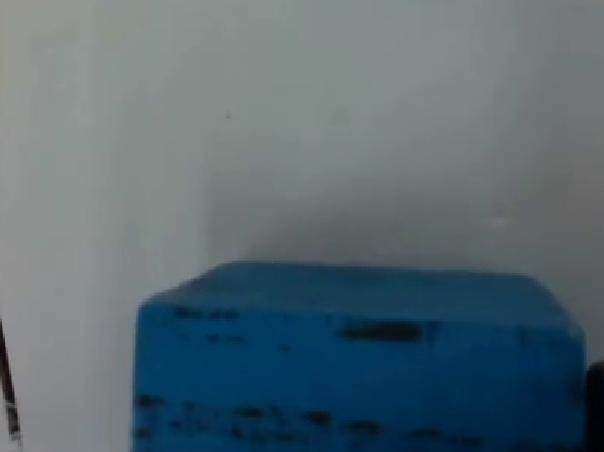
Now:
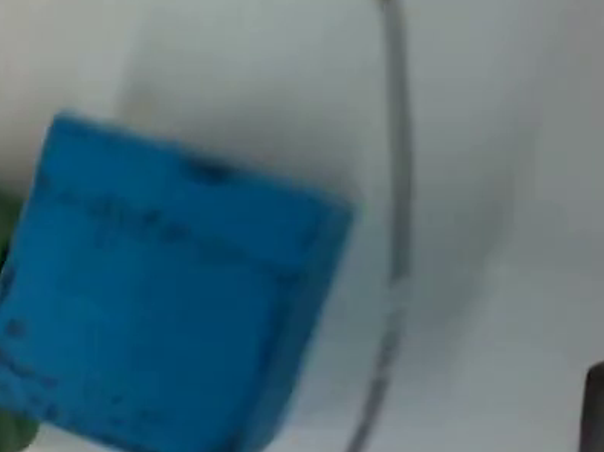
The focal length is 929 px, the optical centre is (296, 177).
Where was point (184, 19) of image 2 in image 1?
out of view
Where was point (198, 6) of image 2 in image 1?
out of view
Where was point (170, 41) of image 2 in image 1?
out of view
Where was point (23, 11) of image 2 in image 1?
out of view
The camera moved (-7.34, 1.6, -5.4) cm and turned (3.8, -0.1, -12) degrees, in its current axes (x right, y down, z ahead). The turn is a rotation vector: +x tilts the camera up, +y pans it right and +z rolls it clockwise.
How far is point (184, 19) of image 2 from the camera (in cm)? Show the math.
In image 1: out of view, so can't triangulate
Depth ≈ 22.8 cm
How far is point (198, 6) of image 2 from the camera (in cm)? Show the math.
In image 1: out of view, so can't triangulate
Depth ≈ 22.8 cm
